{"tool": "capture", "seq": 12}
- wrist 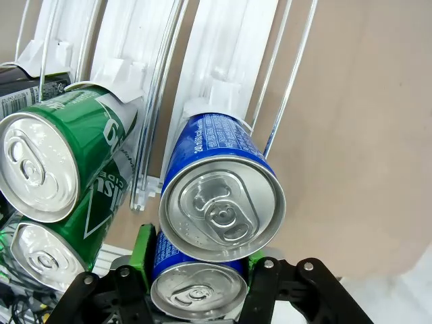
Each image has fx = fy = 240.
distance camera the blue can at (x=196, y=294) 0.105 metres
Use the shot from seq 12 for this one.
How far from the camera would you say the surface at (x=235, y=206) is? 0.095 metres
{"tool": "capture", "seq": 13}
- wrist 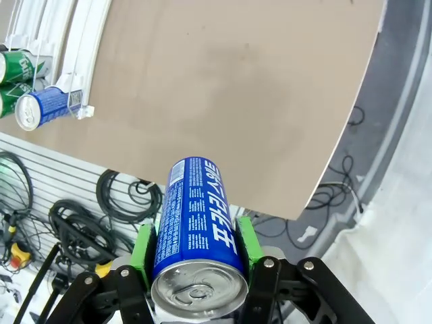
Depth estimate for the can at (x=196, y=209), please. 0.139 metres
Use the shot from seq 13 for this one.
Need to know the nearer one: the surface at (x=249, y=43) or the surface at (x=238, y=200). the surface at (x=249, y=43)
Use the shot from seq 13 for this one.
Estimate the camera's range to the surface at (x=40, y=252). 0.720 metres
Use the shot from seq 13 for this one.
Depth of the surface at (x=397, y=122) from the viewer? 1.353 metres
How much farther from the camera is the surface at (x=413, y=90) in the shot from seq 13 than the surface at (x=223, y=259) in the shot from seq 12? 1.159 metres
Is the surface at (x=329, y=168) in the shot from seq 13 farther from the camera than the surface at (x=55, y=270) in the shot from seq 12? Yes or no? yes
